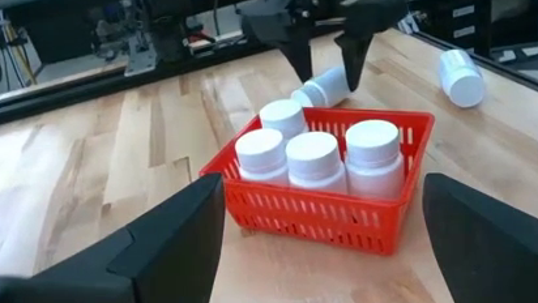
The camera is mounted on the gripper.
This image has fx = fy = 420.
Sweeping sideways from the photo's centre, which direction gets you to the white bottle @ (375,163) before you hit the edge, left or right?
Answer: right
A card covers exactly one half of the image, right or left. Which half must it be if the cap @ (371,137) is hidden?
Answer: right
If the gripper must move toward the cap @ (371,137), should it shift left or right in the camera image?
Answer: right
